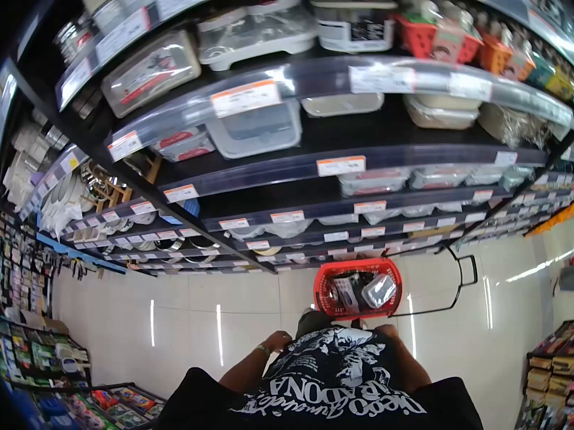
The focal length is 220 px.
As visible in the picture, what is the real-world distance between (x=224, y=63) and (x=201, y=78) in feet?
0.168

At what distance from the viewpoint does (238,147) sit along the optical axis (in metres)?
0.464

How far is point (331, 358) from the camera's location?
0.334 m

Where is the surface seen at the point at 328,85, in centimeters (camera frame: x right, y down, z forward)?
(5.4, -18.0, 26.3)

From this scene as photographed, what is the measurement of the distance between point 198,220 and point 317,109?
50.0 cm

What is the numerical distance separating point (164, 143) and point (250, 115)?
0.212 metres

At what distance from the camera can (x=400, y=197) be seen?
61.1 centimetres

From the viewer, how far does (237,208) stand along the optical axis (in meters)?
0.774

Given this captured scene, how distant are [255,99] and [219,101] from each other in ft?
0.171

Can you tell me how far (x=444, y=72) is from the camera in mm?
208

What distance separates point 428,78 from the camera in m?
0.220

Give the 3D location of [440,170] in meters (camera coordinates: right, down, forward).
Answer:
(0.394, -0.118, 0.463)

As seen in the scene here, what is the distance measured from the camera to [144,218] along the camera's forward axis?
77.8 cm

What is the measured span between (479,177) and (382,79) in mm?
541

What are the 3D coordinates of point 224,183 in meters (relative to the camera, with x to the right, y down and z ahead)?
(-0.145, -0.073, 0.494)

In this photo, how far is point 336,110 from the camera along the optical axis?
1.457 ft

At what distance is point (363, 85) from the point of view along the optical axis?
9.76 inches

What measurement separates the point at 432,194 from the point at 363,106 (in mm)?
406
